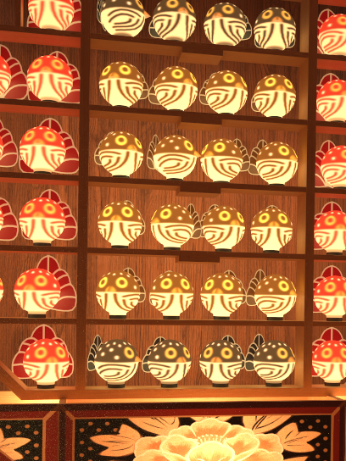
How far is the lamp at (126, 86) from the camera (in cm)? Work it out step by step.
Edge pixels: (98, 84), (147, 84)
Real span ≈ 15.4 cm
Span in the image = 147 - 98 = 49 px
Focal length ≈ 750 px
Distance = focal length × real span / span in the image = 750 × 15.4 / 49 = 235.7 cm
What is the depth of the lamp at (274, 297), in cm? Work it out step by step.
Edge pixels: (251, 278), (290, 308)
Real span ≈ 16.4 cm
Span in the image = √((290 - 251)² + (308 - 278)²) = 49 px
Distance = focal length × real span / span in the image = 750 × 16.4 / 49 = 251.0 cm
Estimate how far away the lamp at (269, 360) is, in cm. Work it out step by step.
Edge pixels: (250, 344), (289, 375)
Real span ≈ 16.6 cm
Span in the image = √((289 - 250)² + (375 - 344)²) = 50 px
Distance = focal length × real span / span in the image = 750 × 16.6 / 50 = 249.0 cm
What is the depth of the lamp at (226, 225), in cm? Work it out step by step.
Edge pixels: (224, 206), (224, 251)
Real span ≈ 14.6 cm
Span in the image = 251 - 206 = 45 px
Distance = focal length × real span / span in the image = 750 × 14.6 / 45 = 243.3 cm
